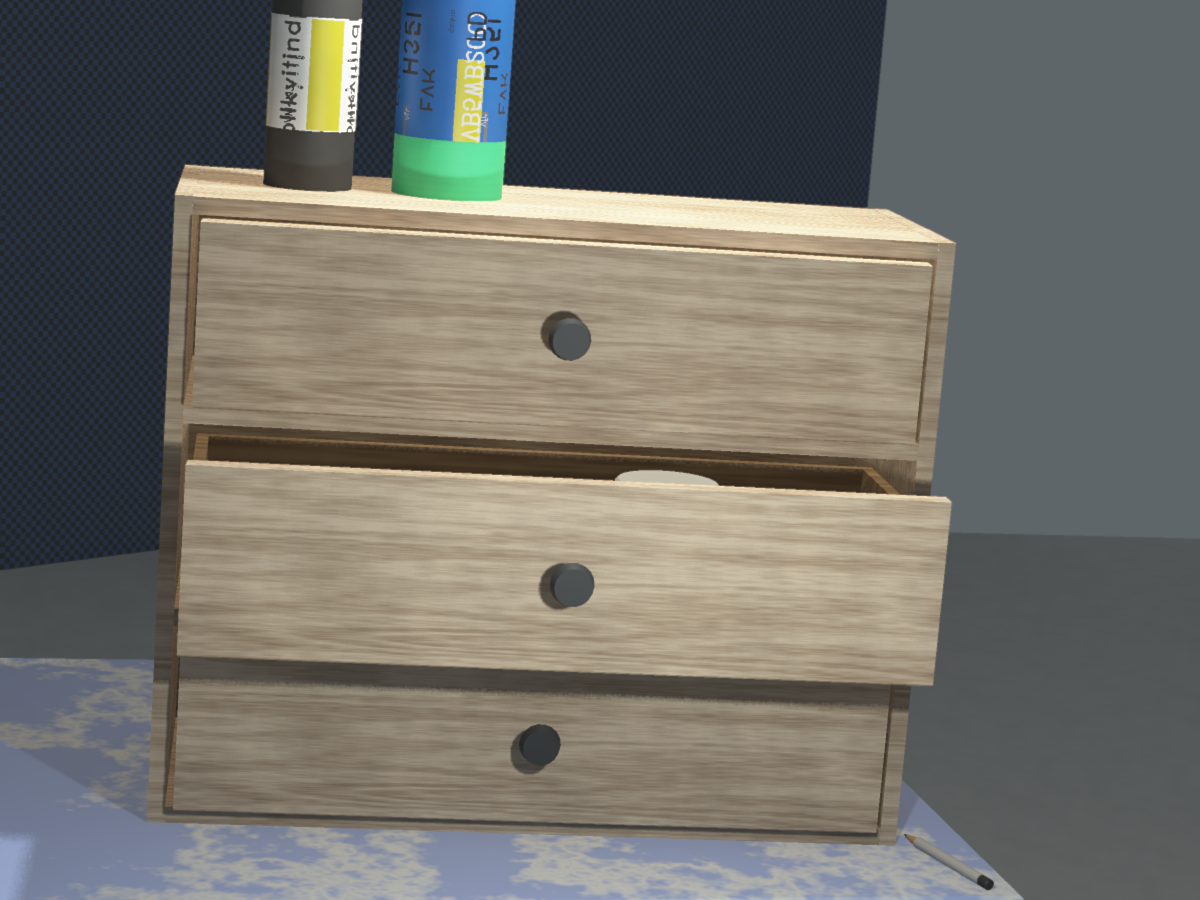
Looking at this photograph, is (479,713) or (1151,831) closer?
(479,713)

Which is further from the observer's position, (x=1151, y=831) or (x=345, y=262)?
(x=1151, y=831)

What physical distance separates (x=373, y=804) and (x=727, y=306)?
407 millimetres

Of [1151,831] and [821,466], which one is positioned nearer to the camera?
[821,466]

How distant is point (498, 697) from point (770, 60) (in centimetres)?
544.0

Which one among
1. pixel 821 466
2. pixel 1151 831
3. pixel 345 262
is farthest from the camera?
pixel 1151 831

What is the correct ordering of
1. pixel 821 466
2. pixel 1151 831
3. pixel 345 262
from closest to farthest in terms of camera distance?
pixel 345 262, pixel 821 466, pixel 1151 831

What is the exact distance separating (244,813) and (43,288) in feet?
13.048

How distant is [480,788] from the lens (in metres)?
1.788

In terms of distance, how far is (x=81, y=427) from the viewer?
5740mm

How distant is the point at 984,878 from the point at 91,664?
762 millimetres

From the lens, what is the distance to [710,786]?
1.808 metres

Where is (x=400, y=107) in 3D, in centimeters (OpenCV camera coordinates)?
(-13.5, -23.2, 180.2)

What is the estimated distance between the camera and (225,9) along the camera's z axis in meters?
5.798

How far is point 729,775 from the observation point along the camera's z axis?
180.8cm

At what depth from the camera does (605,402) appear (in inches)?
68.75

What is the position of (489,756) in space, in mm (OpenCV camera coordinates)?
(-74, 205, 1785)

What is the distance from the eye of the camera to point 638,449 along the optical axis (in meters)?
1.974

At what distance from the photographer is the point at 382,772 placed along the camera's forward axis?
177.8 cm

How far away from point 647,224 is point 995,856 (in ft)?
9.136

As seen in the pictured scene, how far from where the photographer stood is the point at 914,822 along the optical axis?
1.898m

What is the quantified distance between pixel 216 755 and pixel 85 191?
4031mm

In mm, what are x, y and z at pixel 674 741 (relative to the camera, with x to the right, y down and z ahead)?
(50, 197, 1798)
